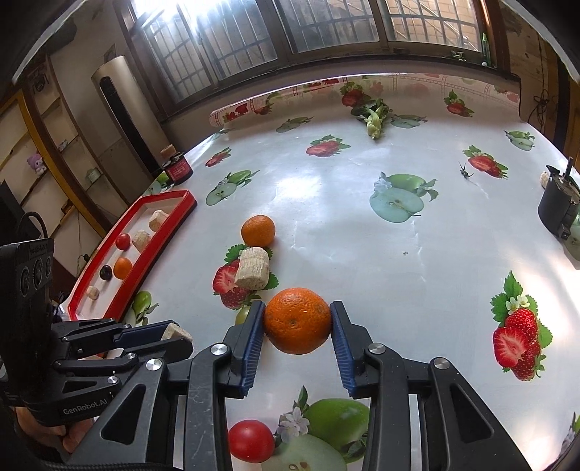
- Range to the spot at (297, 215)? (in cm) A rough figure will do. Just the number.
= 25
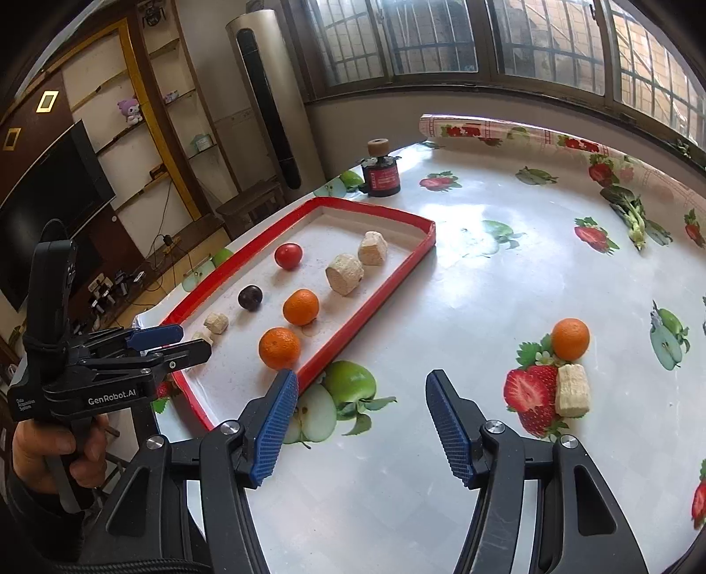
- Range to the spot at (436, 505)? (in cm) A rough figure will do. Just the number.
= 13
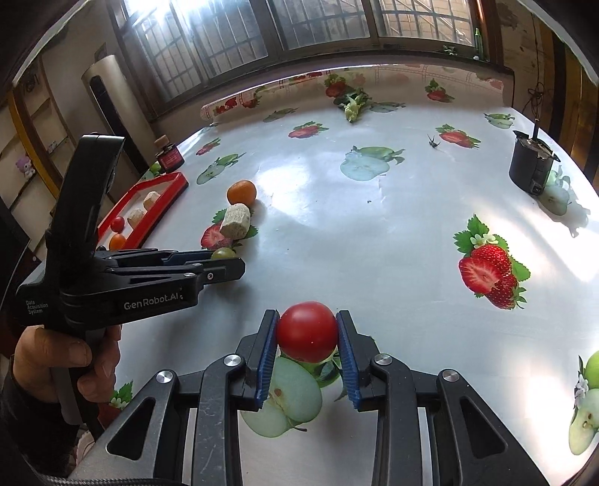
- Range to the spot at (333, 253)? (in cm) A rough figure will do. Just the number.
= 19
